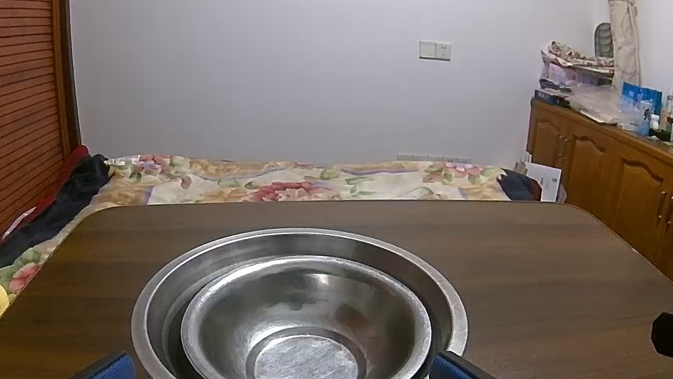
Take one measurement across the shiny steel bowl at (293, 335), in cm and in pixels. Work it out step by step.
Physical size ~ 13.0 cm
Edge pixels: (182, 339), (431, 331)
Apparent size = sqrt((431 - 182)**2 + (339 - 331)**2) = 249 px
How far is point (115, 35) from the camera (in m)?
1.984
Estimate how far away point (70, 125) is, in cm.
126.7
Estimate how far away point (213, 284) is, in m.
0.277
